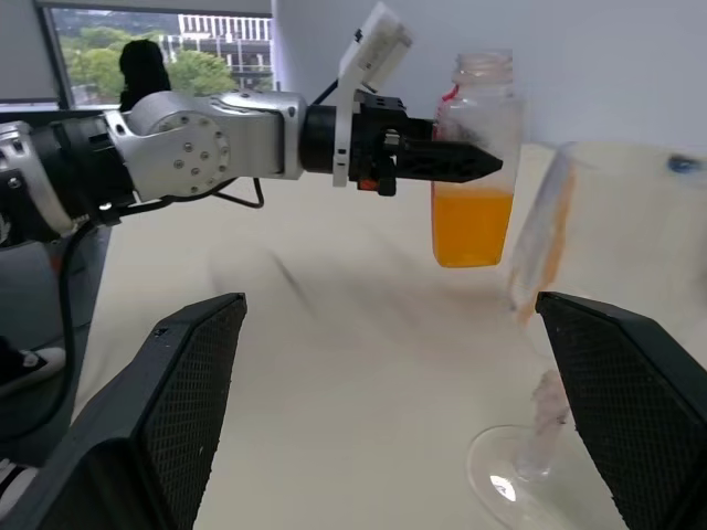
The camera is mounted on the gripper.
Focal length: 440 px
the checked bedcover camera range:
Not in frame.
can see the bottle:
True.
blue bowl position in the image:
Not found.
